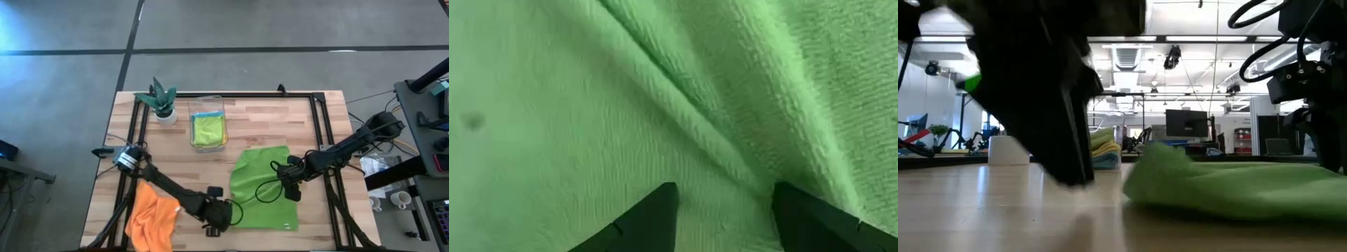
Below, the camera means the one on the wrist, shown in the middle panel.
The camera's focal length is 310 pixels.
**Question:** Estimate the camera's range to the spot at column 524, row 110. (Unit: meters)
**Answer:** 0.119

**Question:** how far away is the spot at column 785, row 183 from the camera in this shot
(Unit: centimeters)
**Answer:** 10.0

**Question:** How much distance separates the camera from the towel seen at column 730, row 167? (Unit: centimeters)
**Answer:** 9.9

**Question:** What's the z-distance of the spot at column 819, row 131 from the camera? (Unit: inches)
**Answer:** 3.5

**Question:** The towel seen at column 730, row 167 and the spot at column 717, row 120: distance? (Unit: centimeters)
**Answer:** 1.6

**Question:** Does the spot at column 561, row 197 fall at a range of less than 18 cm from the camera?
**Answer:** yes

